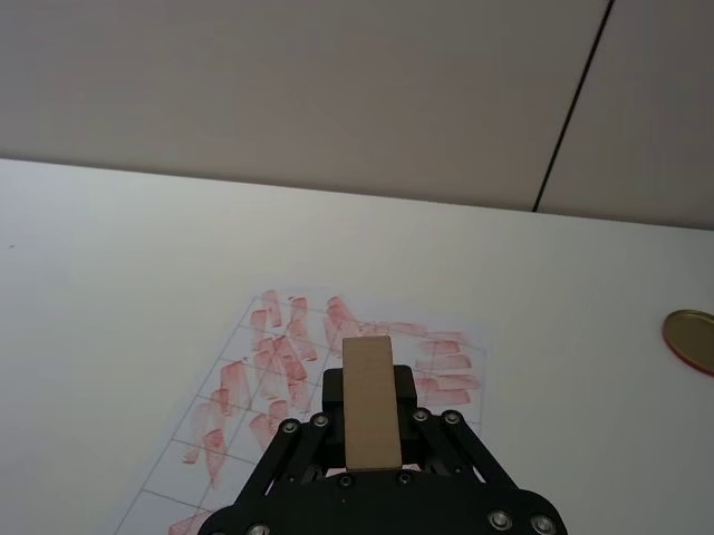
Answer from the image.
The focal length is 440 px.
How far away does the surface at 582,479 sit from the point where this was shot, in inches? Roughly is fine. Answer: 11 inches
How far away does the stamp at 370,402 sit from the point where this was shot, in inches? Roughly is fine. Answer: 6 inches
How far away does the surface at 279,437 sit from the point where this was shot, in inches? Roughly is fine. Answer: 5 inches
How far away does the surface at 575,22 sit from the point where this was shot, in inches? Roughly is fine. Answer: 14 inches
How far away does the surface at 349,164 sit from the point where this was shot, in inches? Roughly is fine. Answer: 19 inches
How far away does the surface at 41,508 sit from the point where this was shot, in inches? Roughly is fine. Answer: 10 inches
The surface at 582,479 to the stamp at 370,402, how far, in inches? Roughly is fine. Answer: 8 inches
Depth estimate for the surface at 618,137, please. Report lengths in inches. Roughly is fine. Answer: 16 inches
